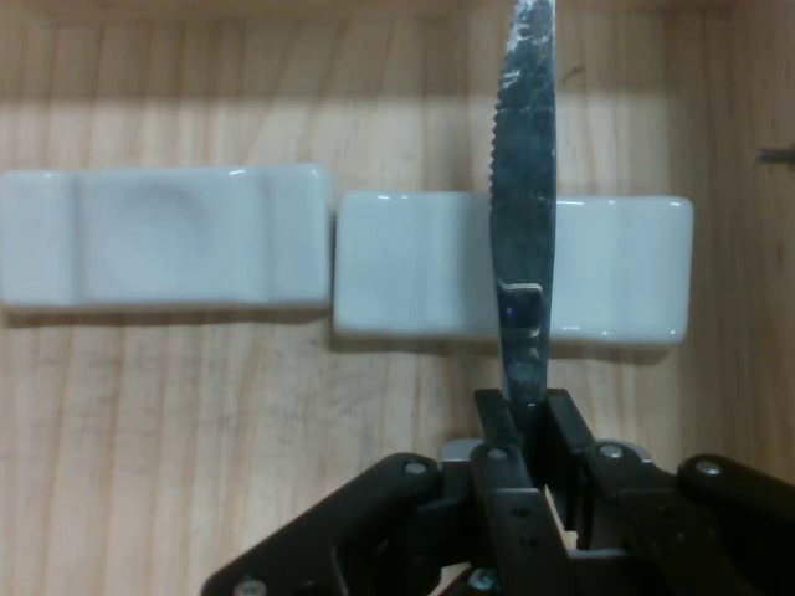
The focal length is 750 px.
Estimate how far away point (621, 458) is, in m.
0.137
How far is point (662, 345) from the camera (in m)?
0.229
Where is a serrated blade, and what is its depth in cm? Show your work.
Location: (526, 160)
Edge pixels: (491, 214), (554, 214)
Size in pixels = 554 − 491 = 63 px
Actual size ≈ 1.5 cm
Distance = focal length × actual size ÷ size in pixels = 750 × 1.5 ÷ 63 = 17.9 cm
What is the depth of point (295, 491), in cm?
23.9
